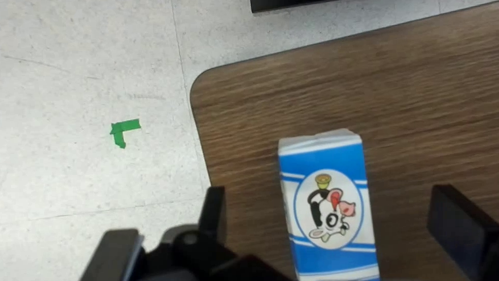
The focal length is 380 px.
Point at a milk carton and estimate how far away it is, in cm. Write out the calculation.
Location: (330, 207)
Edges: (286, 215), (369, 204)
Apparent span = sqrt((369 - 286)**2 + (215 - 204)**2) = 84 px
Actual span ~ 3.8 cm
Distance from the camera = focal length * actual span / apparent span = 380 * 3.8 / 84 = 17.2 cm
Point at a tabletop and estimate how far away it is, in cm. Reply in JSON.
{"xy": [450, 100], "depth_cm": 20.1}
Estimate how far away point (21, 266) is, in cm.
95.9
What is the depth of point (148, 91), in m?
0.881
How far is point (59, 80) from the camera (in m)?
0.887
